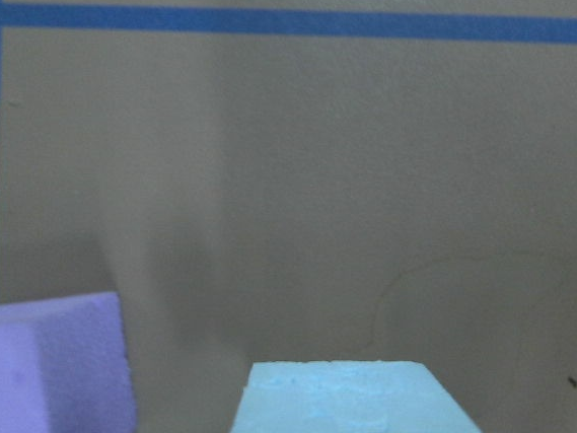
Q1. Which of point 512,241 or point 399,428 is the shorter distance from the camera?
A. point 399,428
B. point 512,241
A1. A.

Q2. Where along the depth axis is point 112,224, counting from the camera?
A. 8 inches
B. 12 inches
A2. A.

Q3. I need the actual distance from point 564,276 to point 112,224, not the on-screen one.
A. 16 inches
B. 33 inches
C. 8 inches
D. 4 inches
A3. C.

Q4. Point 195,53 closer than 3 inches to the lens?
A. Yes
B. No
A4. B.

